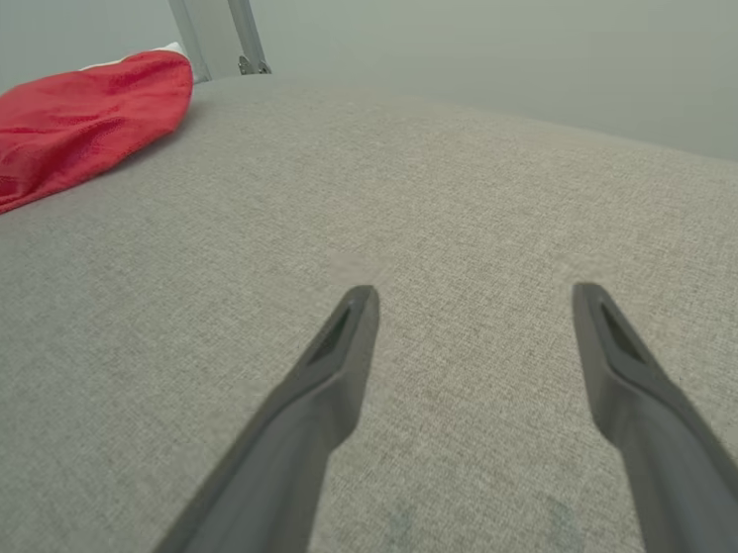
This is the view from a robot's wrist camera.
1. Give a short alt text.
Open gripper facing a mostly bare surface with cloth
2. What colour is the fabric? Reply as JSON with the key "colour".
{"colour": "red"}
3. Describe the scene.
Two dark gripper fingers reach out over a wide, mostly empty surface with a speckled, greyish-beige texture. A piece of red fabric lies at the upper left, with a bit of white showing along its top edge. Behind the surface is a plain pale background, with a metal upright near the top left.
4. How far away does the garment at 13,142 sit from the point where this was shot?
35.4 cm.
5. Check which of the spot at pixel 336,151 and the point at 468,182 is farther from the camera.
The spot at pixel 336,151.
